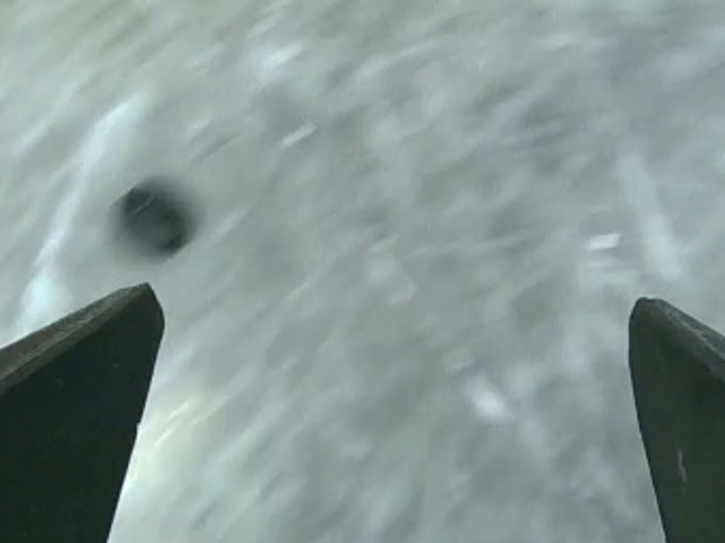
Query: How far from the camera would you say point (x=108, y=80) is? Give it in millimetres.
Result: The camera sees point (x=108, y=80) at a depth of 367 mm.
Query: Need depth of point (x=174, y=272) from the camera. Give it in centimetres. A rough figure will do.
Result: Looking through the camera, point (x=174, y=272) is about 35 cm away.
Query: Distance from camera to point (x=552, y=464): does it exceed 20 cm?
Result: yes
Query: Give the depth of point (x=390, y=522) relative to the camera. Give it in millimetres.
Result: The distance from the camera to point (x=390, y=522) is 334 mm.
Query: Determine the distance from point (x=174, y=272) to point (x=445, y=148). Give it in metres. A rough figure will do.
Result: Going straight from point (x=174, y=272) to point (x=445, y=148) covers 0.13 m.
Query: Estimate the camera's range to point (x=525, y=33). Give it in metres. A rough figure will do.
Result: Point (x=525, y=33) sits 0.39 m from the camera.
